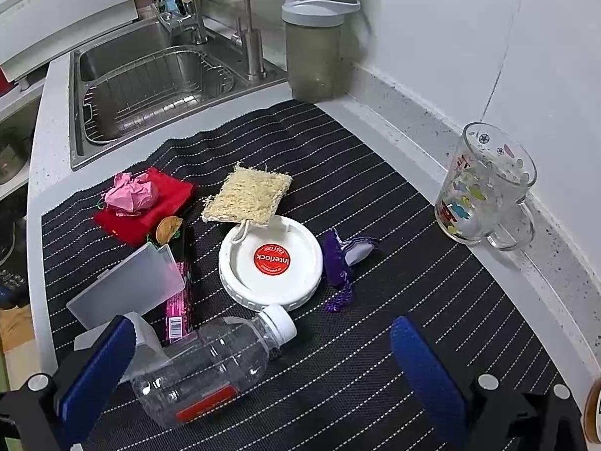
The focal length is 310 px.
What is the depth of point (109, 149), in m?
0.412
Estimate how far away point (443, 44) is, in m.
0.262
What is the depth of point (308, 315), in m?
0.262
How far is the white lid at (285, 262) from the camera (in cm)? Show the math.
Real span ≈ 9.2 cm
Edge pixels: (218, 264), (322, 261)
Span in pixels = √((322 − 218)² + (264 − 261)²) = 104 px
Depth = focal length × real span ÷ span in pixels = 310 × 9.2 ÷ 104 = 27.4 cm
